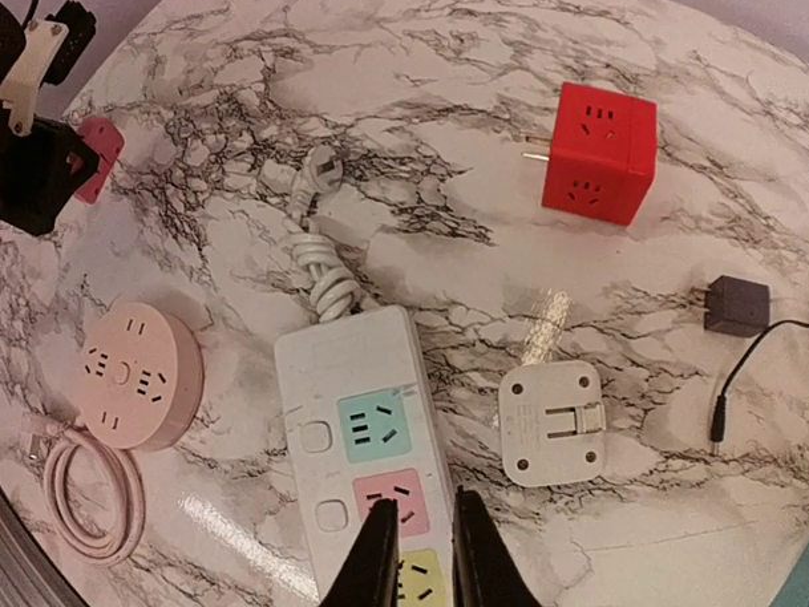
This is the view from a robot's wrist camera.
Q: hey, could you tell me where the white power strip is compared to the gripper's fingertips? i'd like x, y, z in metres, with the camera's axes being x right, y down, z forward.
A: (-0.025, 0.036, 0.123)
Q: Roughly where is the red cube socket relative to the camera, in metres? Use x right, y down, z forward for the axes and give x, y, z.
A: (0.098, -0.071, 0.223)
